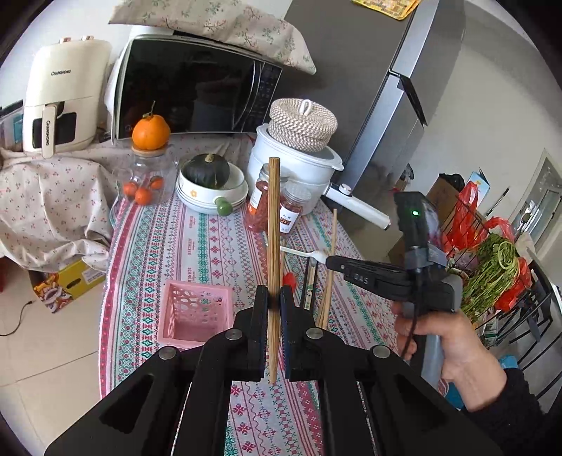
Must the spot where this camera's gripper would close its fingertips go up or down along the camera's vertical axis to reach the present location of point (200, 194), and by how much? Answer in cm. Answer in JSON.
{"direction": "up", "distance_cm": 12.3}

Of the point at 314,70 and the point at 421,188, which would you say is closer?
the point at 314,70

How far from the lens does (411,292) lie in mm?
161

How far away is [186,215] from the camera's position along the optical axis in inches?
17.66

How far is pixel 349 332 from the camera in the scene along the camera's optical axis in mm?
360

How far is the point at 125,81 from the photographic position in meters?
0.278

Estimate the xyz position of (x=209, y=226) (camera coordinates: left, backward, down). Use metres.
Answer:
(0.140, -0.451, -0.023)

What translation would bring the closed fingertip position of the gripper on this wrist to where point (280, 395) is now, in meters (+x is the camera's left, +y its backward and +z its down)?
(-0.009, -0.110, 0.187)

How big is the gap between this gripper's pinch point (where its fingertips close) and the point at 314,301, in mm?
290

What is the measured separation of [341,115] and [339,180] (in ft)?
0.771

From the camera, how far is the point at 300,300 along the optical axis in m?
0.384

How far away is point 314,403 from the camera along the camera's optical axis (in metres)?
0.240

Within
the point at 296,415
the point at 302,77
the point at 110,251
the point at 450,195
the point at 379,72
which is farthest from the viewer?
the point at 450,195

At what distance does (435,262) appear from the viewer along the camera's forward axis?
0.158 meters

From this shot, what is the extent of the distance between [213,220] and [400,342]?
0.421m

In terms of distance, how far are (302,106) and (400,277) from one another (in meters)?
0.445

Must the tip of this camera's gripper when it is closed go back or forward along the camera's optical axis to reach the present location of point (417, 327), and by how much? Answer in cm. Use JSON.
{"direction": "forward", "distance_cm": 2.6}

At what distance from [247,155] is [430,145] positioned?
2728 millimetres

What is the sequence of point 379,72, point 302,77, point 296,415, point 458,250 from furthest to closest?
point 302,77
point 379,72
point 458,250
point 296,415

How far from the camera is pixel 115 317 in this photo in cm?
23.7

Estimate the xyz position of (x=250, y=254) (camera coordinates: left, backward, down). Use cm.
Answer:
(4.8, -43.5, 3.5)

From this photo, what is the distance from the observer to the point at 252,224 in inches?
18.77

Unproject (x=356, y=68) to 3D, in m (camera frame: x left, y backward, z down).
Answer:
(-0.274, -0.517, -0.565)

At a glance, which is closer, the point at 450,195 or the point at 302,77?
the point at 302,77

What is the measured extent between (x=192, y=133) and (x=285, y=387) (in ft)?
2.063

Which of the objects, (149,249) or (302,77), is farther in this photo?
(302,77)

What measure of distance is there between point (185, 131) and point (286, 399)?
0.620 metres
